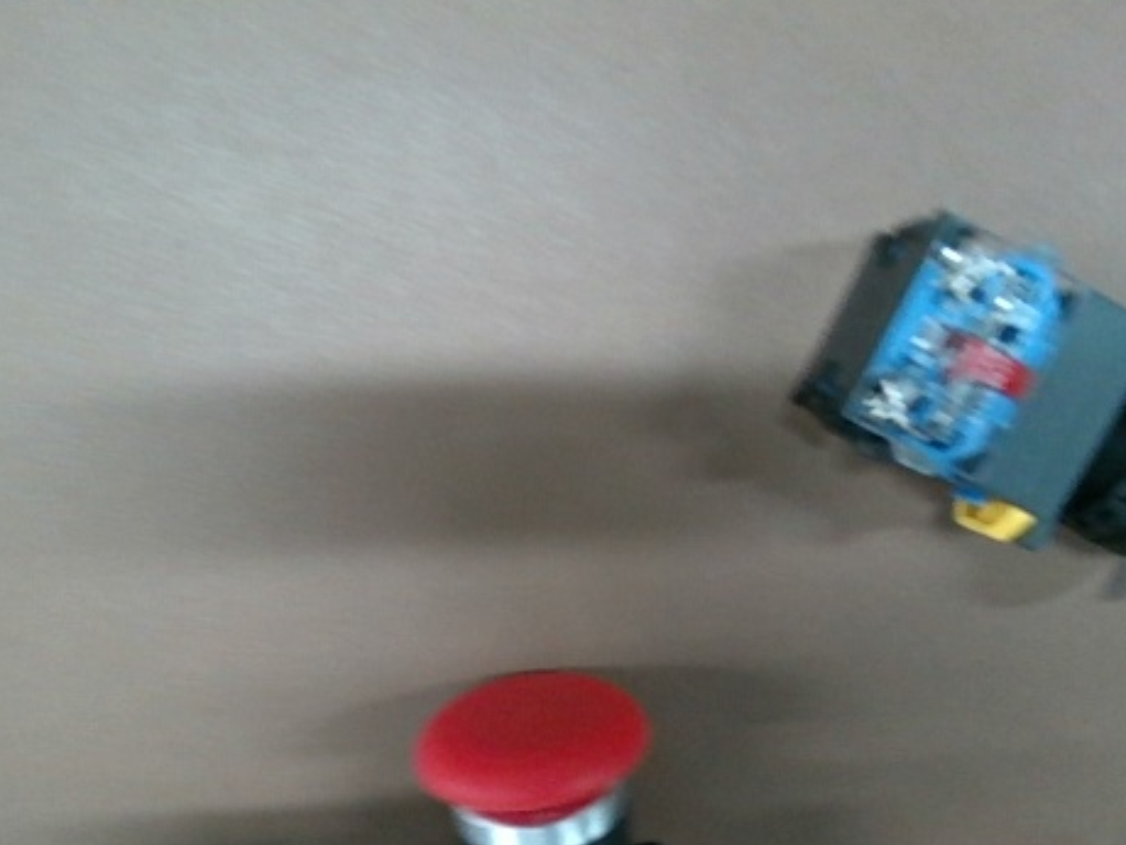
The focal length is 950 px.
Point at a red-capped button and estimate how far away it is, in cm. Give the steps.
Position in the image: (527, 748)
Endpoints: (417, 747), (647, 747)
Size in pixels = 647 - 417 = 230 px
Physical size: about 3.8 cm
Depth = focal length * physical size / size in pixels = 950 * 3.8 / 230 = 15.7 cm
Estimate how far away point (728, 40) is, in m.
0.151
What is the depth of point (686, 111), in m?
0.154
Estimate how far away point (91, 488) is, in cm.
16.1
